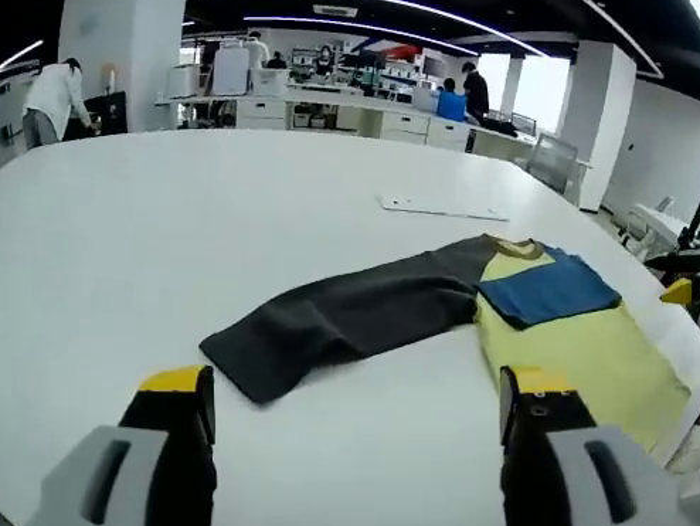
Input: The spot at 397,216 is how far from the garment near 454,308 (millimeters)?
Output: Straight line: 242mm.
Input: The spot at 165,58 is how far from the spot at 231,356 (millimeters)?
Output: Straight line: 3202mm.
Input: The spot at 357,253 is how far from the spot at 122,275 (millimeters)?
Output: Straight line: 337mm.
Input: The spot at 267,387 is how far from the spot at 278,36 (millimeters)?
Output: Straight line: 6923mm.
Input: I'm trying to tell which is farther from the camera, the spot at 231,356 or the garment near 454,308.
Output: Looks like the garment near 454,308.
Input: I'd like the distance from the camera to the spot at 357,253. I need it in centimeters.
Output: Roughly 42.1cm.
